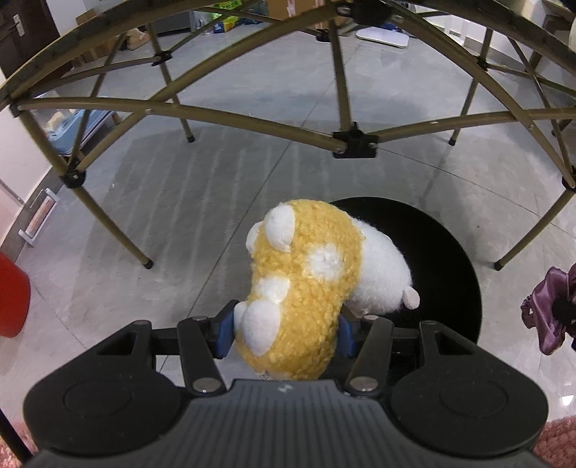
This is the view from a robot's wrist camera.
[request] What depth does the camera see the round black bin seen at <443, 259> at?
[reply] 26.8 cm
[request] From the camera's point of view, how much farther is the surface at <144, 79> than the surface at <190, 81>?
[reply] 91.6 cm
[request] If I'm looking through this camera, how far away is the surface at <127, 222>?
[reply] 63.6 cm
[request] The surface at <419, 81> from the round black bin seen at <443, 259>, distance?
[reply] 104.2 cm
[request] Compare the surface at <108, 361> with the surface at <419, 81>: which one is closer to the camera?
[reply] The surface at <108, 361>
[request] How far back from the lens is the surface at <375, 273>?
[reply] 14.9 cm
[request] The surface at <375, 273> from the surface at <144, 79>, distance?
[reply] 156.2 cm
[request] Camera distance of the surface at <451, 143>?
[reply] 69.7 cm
